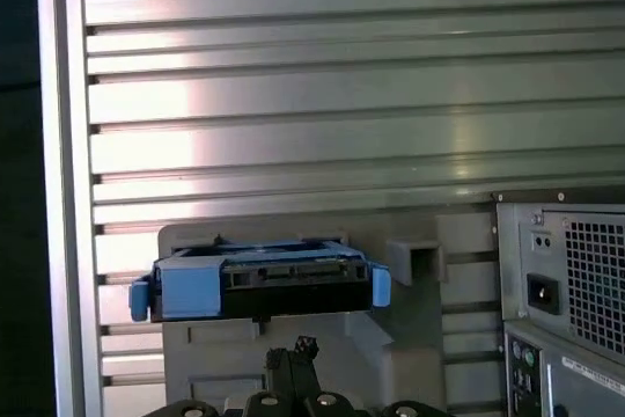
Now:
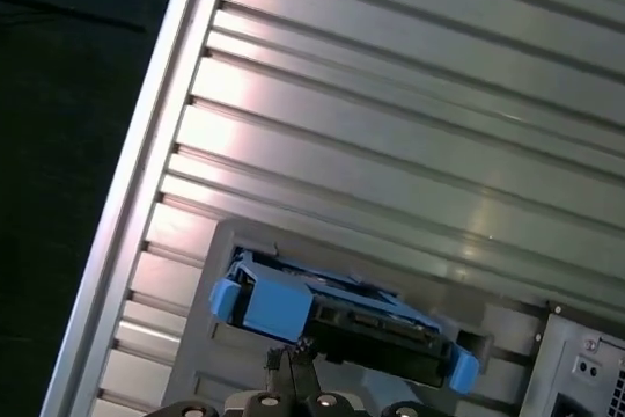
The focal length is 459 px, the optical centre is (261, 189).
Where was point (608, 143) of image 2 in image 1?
[495, 26]
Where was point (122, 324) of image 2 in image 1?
[105, 360]
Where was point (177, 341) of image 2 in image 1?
[161, 357]
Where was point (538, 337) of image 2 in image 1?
[494, 229]
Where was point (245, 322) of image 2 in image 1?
[165, 315]
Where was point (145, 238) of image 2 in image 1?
[97, 272]
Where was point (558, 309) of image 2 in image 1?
[500, 197]
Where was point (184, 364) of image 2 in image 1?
[174, 376]
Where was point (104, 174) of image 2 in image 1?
hidden
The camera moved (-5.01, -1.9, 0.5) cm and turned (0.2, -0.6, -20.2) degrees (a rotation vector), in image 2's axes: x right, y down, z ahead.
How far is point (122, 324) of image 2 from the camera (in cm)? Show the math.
Same point in image 1: (105, 360)
Lens distortion: small
Corrected for the turn = (105, 360) rotated by (-0.2, 0.6, 20.2) degrees = (61, 298)
Shift in x = 61 - 122 = -61 px
Pixels from centre = 61 - 261 = -200 px
Depth = (focal length * move right - pixels from centre * move ahead) / shift = (459 * (-5.01) - (-200) * 0.5) / (-61) = (-2299.59 - (-100)) / (-61) = -2199.59 / (-61) = 36.1 cm
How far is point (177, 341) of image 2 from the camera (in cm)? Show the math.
Same point in image 1: (161, 357)
Lens distortion: small
Corrected for the turn = (161, 357) rotated by (-0.2, 0.6, 20.2) degrees = (114, 314)
Shift in x = 114 - 177 = -63 px
Pixels from centre = 114 - 261 = -147 px
Depth = (focal length * move right - pixels from centre * move ahead) / shift = (459 * (-5.01) - (-147) * 0.5) / (-63) = (-2299.59 - (-73.5)) / (-63) = -2226.09 / (-63) = 35.3 cm
